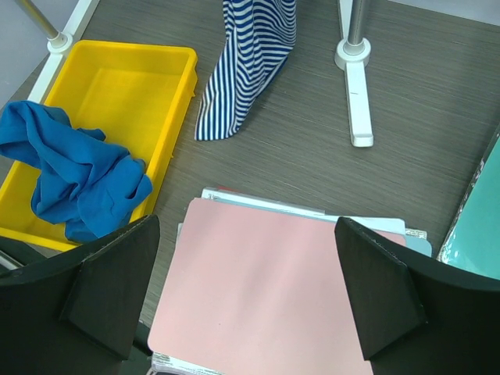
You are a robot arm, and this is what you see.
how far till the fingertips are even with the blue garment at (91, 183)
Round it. approx. 21 cm
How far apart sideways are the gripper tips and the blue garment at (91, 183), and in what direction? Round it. left by 24 cm
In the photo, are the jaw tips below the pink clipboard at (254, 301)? no
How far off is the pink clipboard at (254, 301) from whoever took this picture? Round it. approx. 41 cm
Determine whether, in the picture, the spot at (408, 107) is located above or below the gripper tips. above
